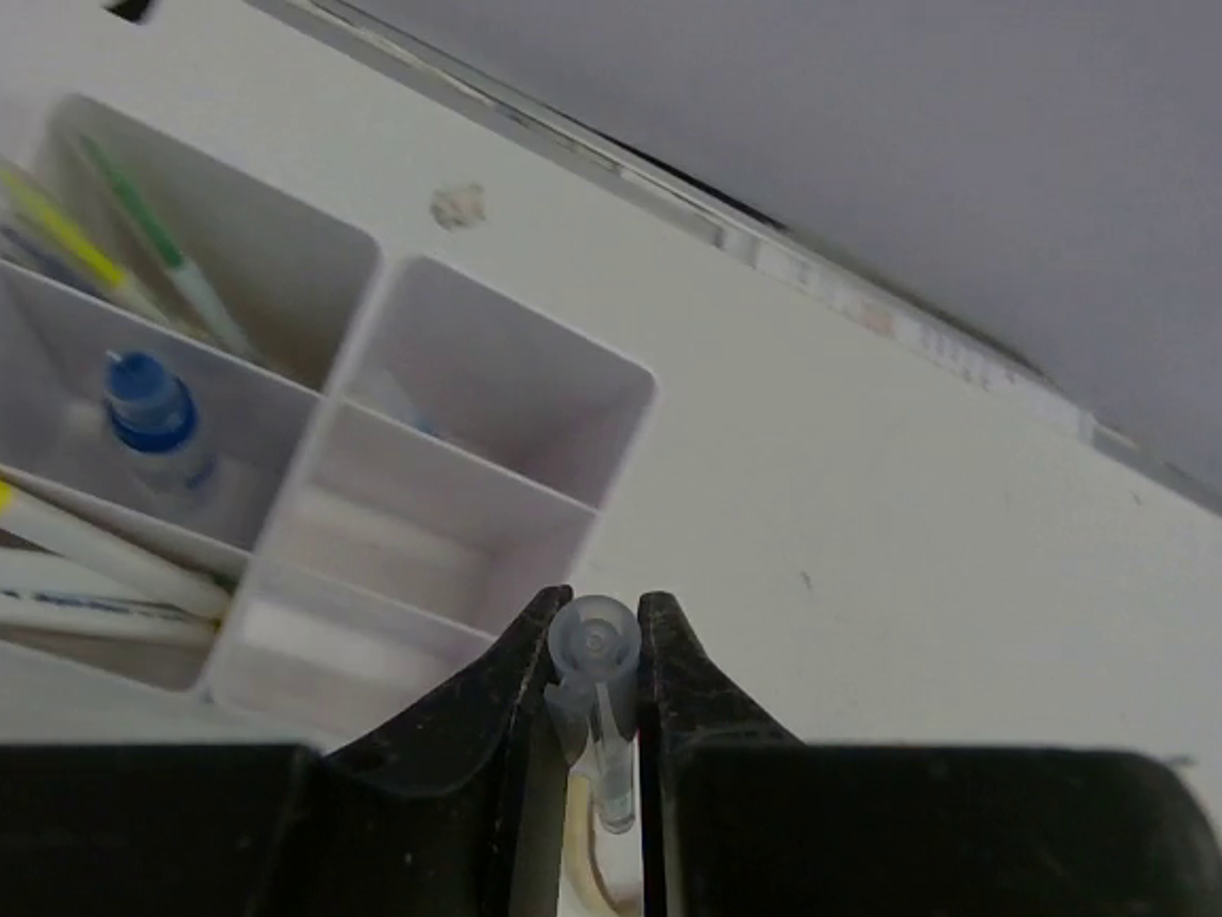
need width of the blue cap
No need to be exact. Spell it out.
two centimetres

